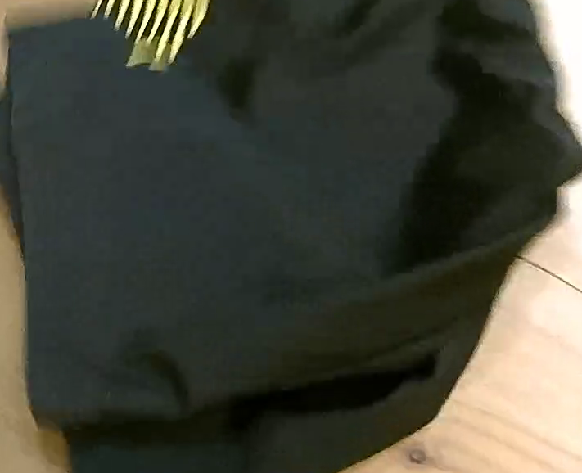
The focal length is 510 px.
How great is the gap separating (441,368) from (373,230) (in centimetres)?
4.8

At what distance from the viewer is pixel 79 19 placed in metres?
0.241

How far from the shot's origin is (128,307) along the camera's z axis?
0.156 meters

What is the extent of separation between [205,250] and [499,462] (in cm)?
11.6

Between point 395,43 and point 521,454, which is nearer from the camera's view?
point 521,454

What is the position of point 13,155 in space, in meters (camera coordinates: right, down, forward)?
(-0.119, -0.042, 0.200)

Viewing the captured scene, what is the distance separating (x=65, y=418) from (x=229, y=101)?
13.5 cm

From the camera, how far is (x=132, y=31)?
0.227 meters

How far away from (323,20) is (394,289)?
0.418 ft

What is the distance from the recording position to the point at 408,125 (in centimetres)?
18.1

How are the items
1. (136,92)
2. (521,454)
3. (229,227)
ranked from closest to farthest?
1. (521,454)
2. (229,227)
3. (136,92)

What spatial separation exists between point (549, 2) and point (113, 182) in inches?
9.40

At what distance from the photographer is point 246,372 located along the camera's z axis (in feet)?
0.447

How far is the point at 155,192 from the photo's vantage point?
0.178 metres

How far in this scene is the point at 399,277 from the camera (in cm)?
14.2

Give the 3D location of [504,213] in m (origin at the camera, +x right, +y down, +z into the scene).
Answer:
(0.071, -0.011, 0.158)

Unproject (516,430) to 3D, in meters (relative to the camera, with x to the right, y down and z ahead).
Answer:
(0.074, 0.055, 0.141)

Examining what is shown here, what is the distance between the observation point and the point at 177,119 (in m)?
0.195

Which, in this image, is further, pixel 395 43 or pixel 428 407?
pixel 395 43

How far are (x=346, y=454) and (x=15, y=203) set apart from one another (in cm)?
16.2

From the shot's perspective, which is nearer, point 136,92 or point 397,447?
point 397,447

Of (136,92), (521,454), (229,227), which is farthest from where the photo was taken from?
(136,92)

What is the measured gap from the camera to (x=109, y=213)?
17.6 centimetres
